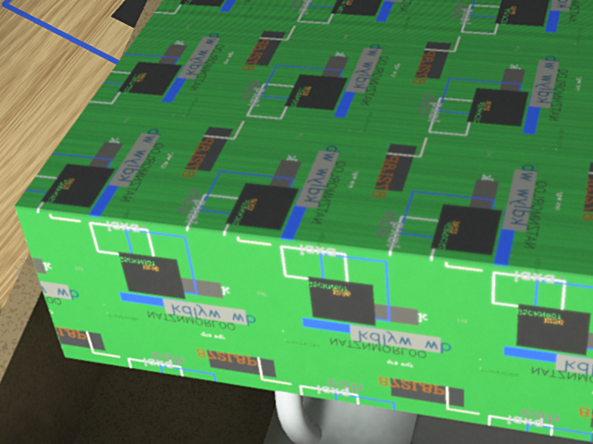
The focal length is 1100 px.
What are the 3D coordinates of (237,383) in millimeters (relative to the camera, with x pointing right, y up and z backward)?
(-18, -50, -341)

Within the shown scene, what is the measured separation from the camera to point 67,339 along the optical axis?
35.1 centimetres

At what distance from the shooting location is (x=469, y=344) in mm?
301

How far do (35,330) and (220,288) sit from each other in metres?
0.11

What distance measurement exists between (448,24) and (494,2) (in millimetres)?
21

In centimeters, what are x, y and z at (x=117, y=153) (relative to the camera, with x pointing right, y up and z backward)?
(-5.4, 2.1, -33.3)

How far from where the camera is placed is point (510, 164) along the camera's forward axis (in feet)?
1.02

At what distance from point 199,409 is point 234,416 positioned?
0.63 inches

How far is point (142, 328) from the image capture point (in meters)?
0.34

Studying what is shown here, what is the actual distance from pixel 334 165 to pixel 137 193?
0.188 feet

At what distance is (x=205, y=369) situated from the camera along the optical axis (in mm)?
341

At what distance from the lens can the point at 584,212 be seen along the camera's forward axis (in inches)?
11.51

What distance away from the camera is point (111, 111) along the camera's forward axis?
0.35 meters

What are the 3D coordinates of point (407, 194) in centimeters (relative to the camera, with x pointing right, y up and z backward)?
(3.1, 0.8, -30.5)

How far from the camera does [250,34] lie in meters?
0.38

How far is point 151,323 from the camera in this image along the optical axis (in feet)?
1.09
